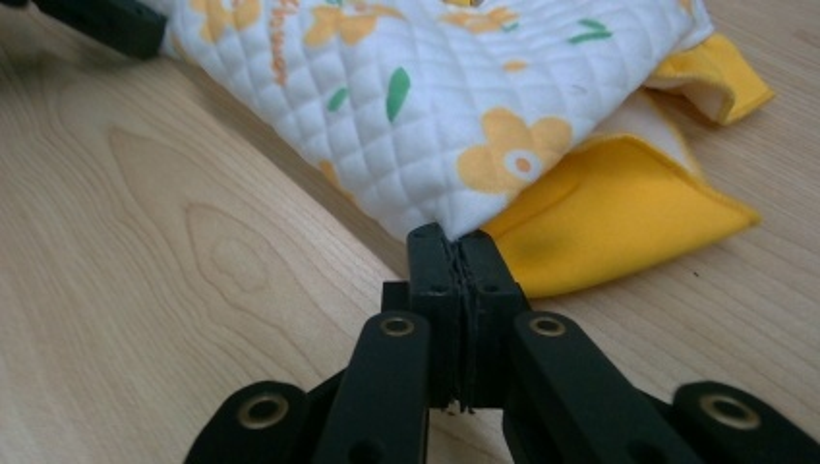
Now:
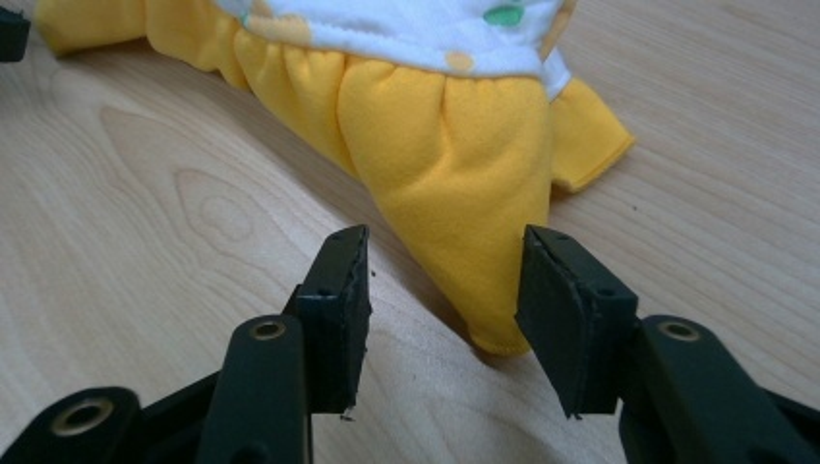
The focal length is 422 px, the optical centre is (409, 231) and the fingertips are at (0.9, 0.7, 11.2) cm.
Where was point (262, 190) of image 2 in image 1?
[279, 233]
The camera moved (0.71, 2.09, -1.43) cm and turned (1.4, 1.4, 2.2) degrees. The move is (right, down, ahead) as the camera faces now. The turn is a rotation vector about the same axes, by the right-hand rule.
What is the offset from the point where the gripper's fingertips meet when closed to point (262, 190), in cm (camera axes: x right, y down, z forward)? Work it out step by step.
Match in image 1: (279, 233)
Lens distortion: small
Corrected for the turn = (279, 233) rotated by (-1.4, -1.4, -2.2) degrees = (268, 249)
Shift in y = 249 - 190 = 59 px
Pixels from centre = 249 - 231 = 18 px
Depth = (focal length * move down - pixels from centre * move ahead) / shift = (422 * 2.09 - 18 * (-1.43)) / 59 = (881.98 - (-25.74)) / 59 = 907.72 / 59 = 15.4 cm
Right of the camera = (x - centre x) * depth / focal length = (262 - 409) * 15.4 / 422 = -5.4 cm
Down from the camera = (y - centre y) * depth / focal length = (190 - 231) * 15.4 / 422 = -1.5 cm
Offset = (right, down, depth) - fingertips = (-5.4, -1.5, 15.4) - (0.9, 0.7, 11.2) = (-6.3, -2.2, 4.2) cm
Between the fingers? no
